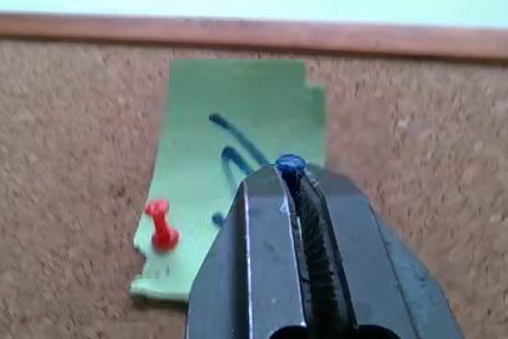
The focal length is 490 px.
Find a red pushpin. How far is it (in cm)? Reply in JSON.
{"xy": [167, 237], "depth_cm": 12.9}
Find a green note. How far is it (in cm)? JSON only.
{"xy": [224, 103], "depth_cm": 16.5}
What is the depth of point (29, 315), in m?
0.123
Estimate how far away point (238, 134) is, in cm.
15.6
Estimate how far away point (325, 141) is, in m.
0.150
